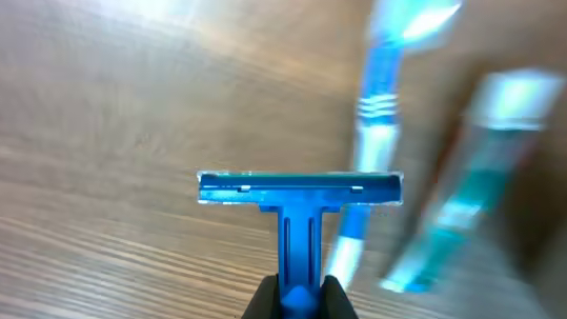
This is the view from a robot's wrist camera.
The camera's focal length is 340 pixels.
<question>Pixel (x=419, y=28) is less than 37 centimetres from camera, true?</question>
<answer>Yes</answer>
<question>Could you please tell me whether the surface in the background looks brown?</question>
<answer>Yes, it does.</answer>
<question>What distance is the point at (x=382, y=119) from the camera at? Round it. Write numbers in words.</question>
<answer>Eighteen centimetres</answer>
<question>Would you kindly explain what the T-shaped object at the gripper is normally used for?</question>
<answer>It is normally used for shaving hair.</answer>
<question>is the point at (x=471, y=181) further away than 40 centimetres from cam</question>
<answer>No</answer>
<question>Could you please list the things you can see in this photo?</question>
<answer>A blue razor, a blurry blue and white item, a blurry teal and white item, black gripper tips, and a wooden surface.</answer>
<question>Taking the blue razor at (x=300, y=196) as the reference, how far behind it is pixel (x=119, y=273) in depth? Round it. Write numbers in words.</question>
<answer>Fifteen centimetres</answer>
